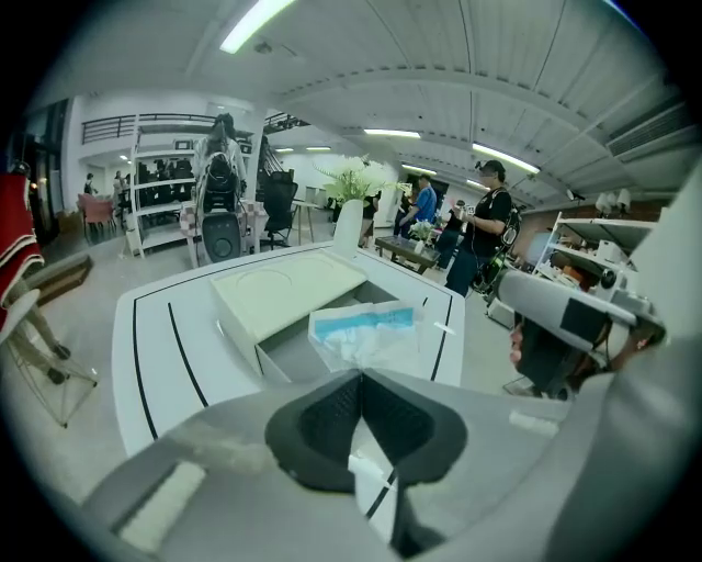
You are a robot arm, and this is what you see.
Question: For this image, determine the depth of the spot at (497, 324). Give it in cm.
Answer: Approximately 195.4 cm.

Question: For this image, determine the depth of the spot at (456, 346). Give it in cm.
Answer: Approximately 32.1 cm.

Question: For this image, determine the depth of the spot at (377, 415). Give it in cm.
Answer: Approximately 8.3 cm.

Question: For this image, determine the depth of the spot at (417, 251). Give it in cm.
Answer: Approximately 149.6 cm.

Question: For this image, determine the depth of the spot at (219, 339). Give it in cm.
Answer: Approximately 21.0 cm.

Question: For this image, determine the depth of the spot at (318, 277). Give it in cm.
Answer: Approximately 28.7 cm.

